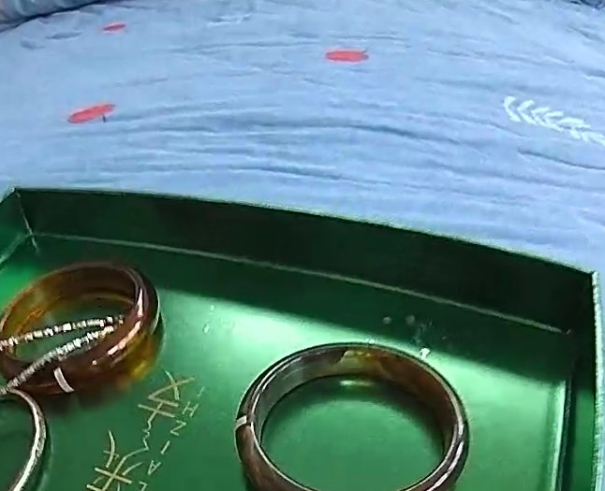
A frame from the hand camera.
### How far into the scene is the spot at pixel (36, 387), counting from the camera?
Around 204 mm

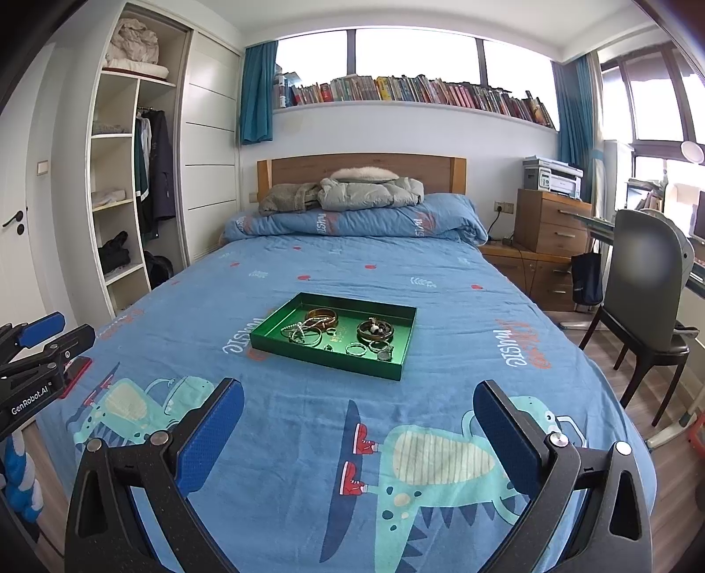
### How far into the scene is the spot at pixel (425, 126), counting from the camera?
Around 1646 mm

